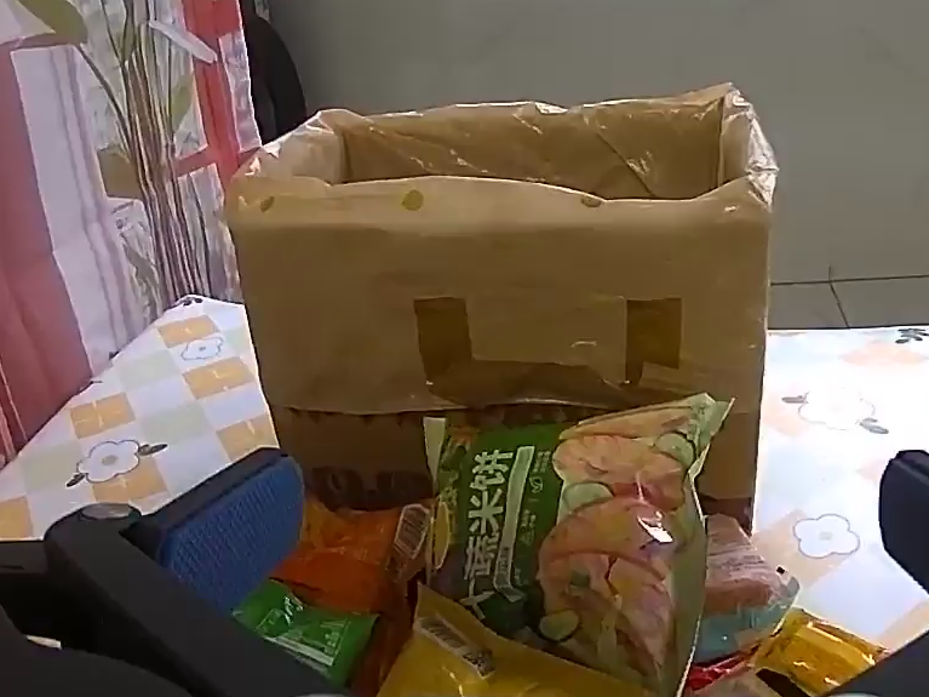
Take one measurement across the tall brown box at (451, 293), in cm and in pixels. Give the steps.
True size ≈ 28.5 cm
Edge pixels: (244, 288), (765, 302)
Size in the image = √((765 − 244)² + (302 − 288)²) = 521 px
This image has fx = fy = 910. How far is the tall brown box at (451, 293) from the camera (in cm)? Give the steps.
Depth = focal length × true size ÷ size in the image = 910 × 28.5 ÷ 521 = 49.8 cm
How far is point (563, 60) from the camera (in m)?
1.697
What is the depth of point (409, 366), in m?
0.487
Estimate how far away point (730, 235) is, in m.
0.442
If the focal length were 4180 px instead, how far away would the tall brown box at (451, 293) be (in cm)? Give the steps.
Depth = focal length × true size ÷ size in the image = 4180 × 28.5 ÷ 521 = 228.7 cm
